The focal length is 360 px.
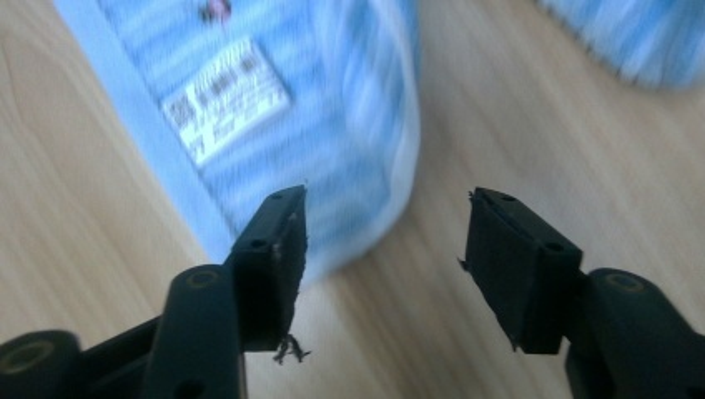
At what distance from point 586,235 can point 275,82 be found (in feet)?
0.414

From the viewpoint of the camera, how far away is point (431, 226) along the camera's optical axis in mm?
132

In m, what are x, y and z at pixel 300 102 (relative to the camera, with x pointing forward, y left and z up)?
(0.131, 0.019, 0.035)

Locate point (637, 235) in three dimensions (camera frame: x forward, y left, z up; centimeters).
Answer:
(13.1, -10.4, -1.3)

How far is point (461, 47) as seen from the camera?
12.9cm

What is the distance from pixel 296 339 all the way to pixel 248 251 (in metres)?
0.076

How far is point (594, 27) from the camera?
12.8 centimetres

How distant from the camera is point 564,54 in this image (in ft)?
0.423

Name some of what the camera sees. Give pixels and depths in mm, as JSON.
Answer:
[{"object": "label", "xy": [226, 98], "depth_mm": 131}, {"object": "cloth", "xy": [366, 225], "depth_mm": 132}]

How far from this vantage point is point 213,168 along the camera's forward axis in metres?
0.132

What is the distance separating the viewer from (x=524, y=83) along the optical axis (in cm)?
12.9

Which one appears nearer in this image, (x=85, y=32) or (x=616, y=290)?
(x=616, y=290)

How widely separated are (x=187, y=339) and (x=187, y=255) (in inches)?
3.39

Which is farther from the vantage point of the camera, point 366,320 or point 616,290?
point 366,320

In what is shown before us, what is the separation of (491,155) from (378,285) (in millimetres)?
62

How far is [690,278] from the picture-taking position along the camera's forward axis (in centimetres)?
13.1

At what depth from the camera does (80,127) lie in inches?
5.23
